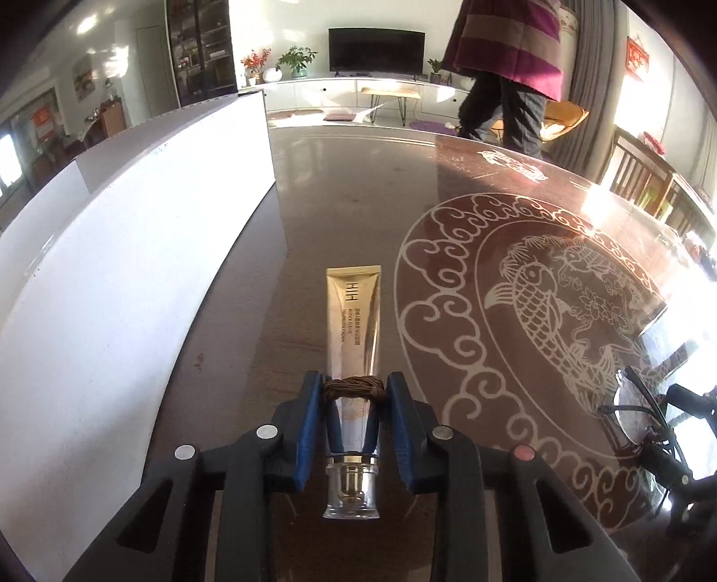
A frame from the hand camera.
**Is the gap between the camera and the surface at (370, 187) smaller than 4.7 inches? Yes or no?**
no

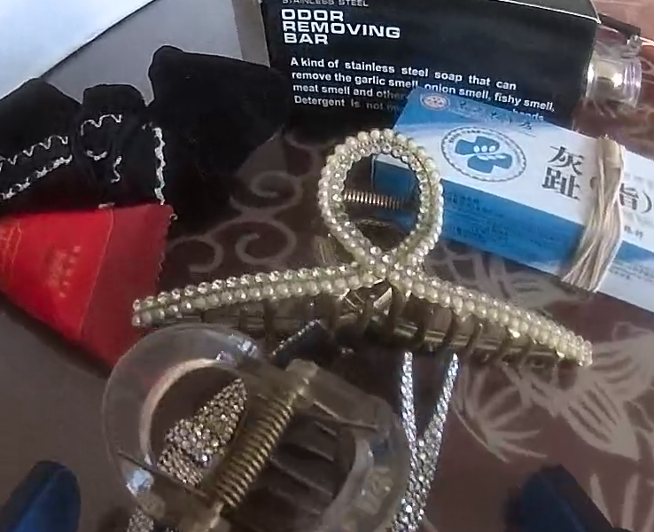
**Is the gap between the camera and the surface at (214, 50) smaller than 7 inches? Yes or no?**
no

